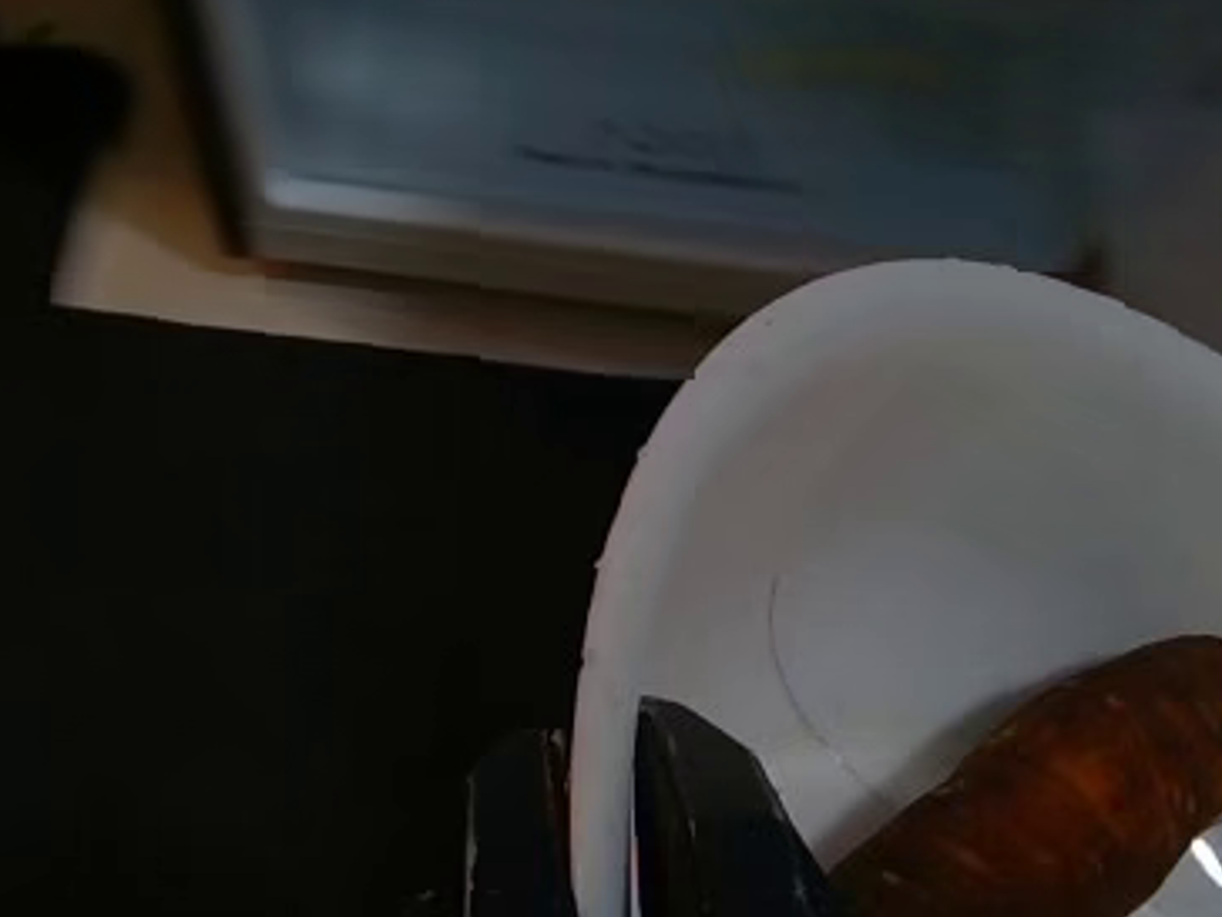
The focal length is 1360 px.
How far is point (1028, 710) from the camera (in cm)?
15.8
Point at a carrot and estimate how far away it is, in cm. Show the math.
Position in the image: (1052, 811)
Endpoints: (995, 731), (1142, 905)
Apparent size = √((1142 − 995)² + (905 − 731)²) = 228 px
Real size ≈ 2.4 cm
Depth = focal length × real size / apparent size = 1360 × 2.4 / 228 = 14.3 cm
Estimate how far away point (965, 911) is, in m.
0.127
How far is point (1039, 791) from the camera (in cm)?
13.8
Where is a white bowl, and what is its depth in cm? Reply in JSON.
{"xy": [985, 508], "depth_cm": 15.8}
